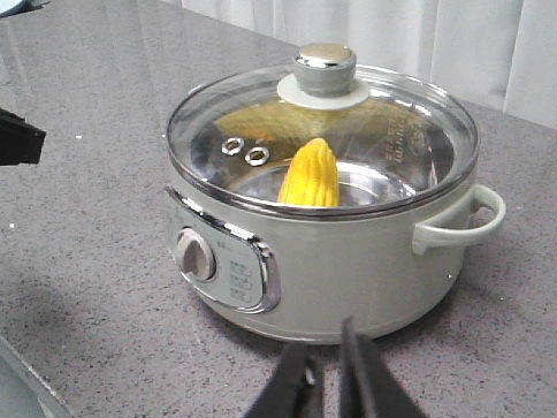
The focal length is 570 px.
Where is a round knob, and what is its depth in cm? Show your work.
Position in the image: (196, 257)
Endpoints: (182, 231), (206, 280)
Apparent size = √((206 - 182)² + (280 - 231)²) = 55 px
Real size ≈ 3.8 cm
Depth = focal length × real size / apparent size = 570 × 3.8 / 55 = 39.4 cm
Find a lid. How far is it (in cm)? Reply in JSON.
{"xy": [416, 115], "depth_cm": 48.4}
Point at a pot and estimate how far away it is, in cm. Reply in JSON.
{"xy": [288, 271], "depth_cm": 36.8}
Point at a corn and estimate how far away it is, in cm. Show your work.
Position in the image: (311, 181)
Endpoints: (287, 172), (336, 172)
Apparent size = 336 - 287 = 49 px
Real size ≈ 4.2 cm
Depth = focal length × real size / apparent size = 570 × 4.2 / 49 = 48.9 cm
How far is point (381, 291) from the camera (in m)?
0.387
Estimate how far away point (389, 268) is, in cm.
37.6
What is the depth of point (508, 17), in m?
0.701
